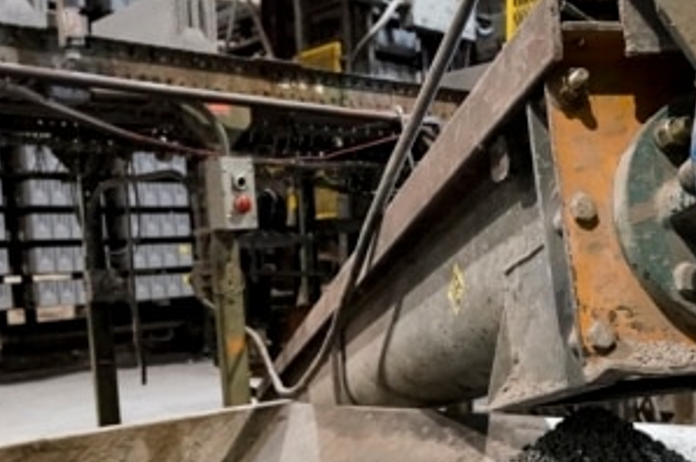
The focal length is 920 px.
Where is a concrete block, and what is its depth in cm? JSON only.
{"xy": [164, 22], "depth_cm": 263.5}
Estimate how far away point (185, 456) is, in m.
1.657
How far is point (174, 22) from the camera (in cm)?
262.1
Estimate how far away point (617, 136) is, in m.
1.029
